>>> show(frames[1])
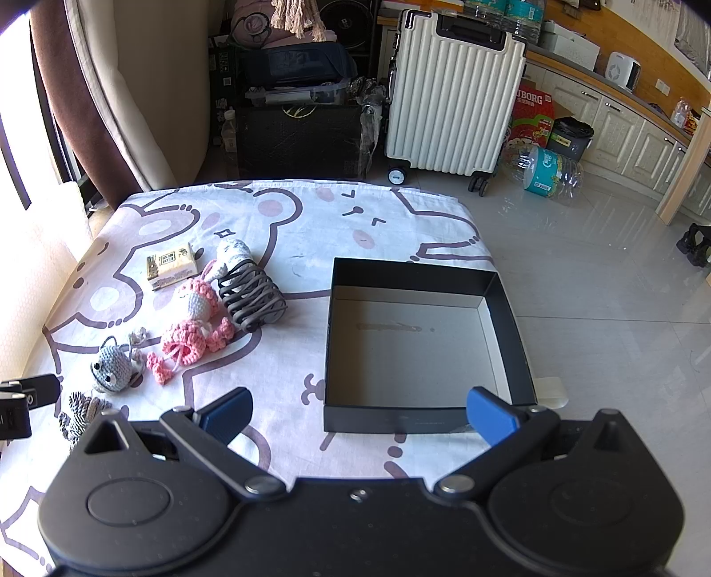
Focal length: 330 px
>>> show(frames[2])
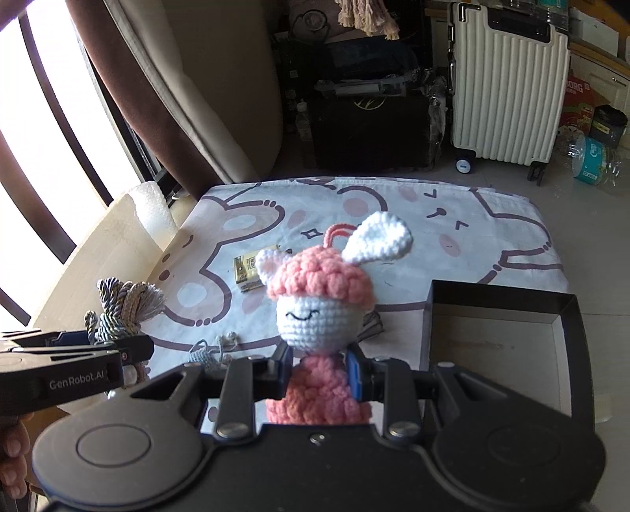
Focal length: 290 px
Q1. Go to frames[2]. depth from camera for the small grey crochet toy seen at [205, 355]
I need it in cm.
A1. 32.7

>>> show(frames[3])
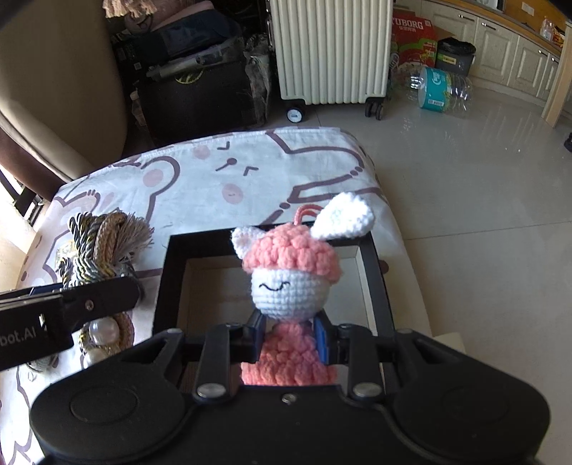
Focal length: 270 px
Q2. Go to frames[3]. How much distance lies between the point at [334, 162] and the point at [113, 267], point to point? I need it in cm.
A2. 35.2

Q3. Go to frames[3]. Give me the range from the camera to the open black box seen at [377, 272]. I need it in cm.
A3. 22.1

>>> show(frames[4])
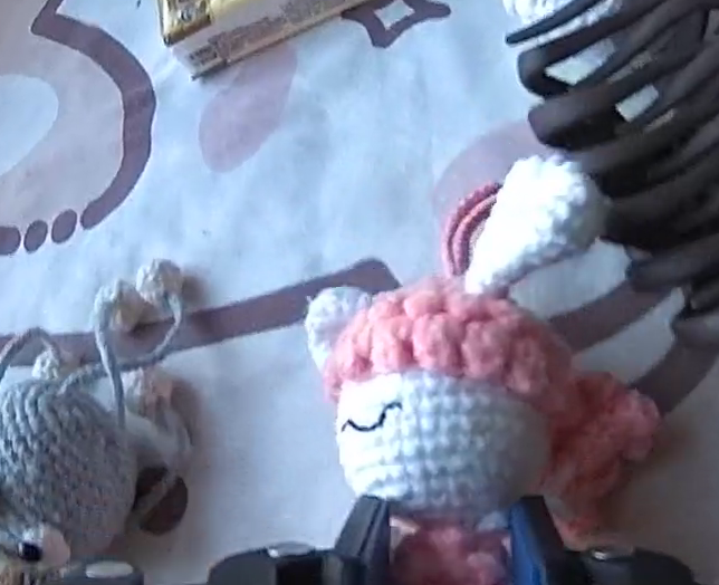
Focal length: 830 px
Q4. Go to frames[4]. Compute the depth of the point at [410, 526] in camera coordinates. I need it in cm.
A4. 12.2

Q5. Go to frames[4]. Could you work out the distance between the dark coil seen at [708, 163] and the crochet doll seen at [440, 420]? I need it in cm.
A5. 9.3

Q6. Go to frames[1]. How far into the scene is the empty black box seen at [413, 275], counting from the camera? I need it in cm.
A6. 38.4

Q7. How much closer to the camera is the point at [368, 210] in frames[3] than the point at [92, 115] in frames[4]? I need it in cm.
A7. 17.4

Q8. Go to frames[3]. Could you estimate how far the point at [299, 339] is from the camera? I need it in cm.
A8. 12.1

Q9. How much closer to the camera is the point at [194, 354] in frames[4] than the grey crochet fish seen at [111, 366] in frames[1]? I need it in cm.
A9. 3.8

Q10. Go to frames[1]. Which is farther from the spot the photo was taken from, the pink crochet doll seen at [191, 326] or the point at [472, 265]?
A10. point at [472, 265]

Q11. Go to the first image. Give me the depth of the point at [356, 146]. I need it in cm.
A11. 82.6

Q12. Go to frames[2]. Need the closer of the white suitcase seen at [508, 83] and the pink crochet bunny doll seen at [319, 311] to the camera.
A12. pink crochet bunny doll

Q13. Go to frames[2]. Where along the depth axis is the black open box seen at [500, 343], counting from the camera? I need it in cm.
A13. 30.9

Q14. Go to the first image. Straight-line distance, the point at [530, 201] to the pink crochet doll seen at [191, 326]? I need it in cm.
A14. 109.0

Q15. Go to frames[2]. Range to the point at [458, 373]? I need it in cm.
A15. 8.0

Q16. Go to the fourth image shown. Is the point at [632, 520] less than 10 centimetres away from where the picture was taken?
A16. No

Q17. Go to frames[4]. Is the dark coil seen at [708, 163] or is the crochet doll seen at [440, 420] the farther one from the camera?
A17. dark coil

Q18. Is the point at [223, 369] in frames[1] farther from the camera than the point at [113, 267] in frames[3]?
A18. Yes

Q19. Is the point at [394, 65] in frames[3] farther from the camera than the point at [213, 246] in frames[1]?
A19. Yes

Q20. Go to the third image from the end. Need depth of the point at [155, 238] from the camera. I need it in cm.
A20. 53.3

